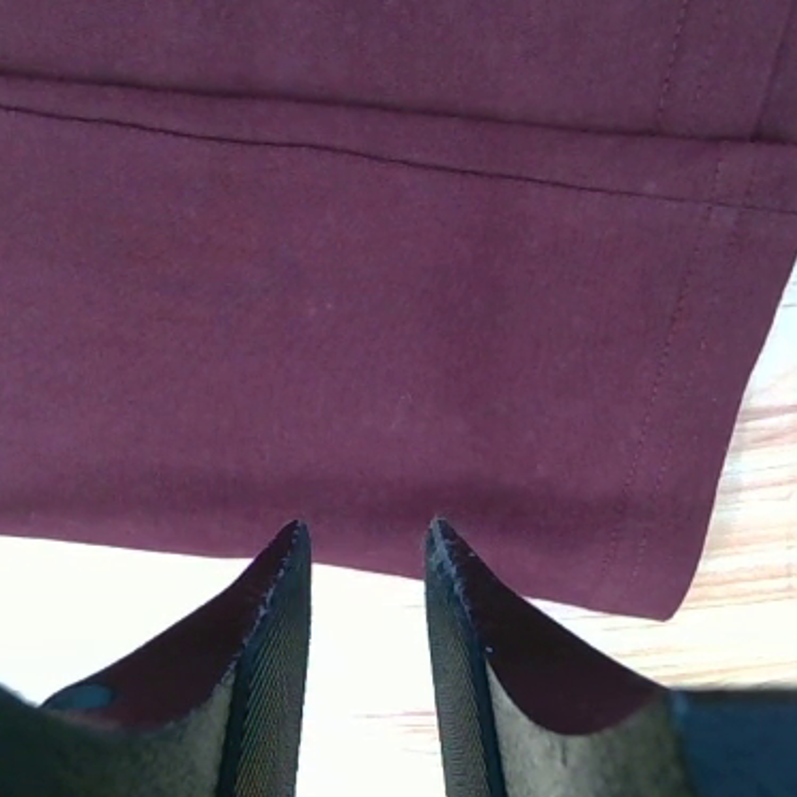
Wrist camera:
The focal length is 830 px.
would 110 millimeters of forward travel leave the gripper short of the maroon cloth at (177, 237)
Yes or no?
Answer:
No.
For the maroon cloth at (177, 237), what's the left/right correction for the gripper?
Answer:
4.3 centimeters left.
